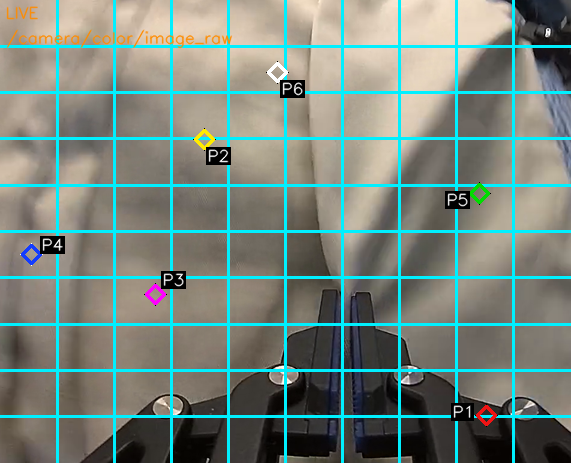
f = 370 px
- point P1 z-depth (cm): 6.2
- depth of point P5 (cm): 14.7
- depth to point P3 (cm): 11.8
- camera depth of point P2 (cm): 14.5
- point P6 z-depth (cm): 17.5
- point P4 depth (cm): 9.8
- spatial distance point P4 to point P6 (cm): 13.9
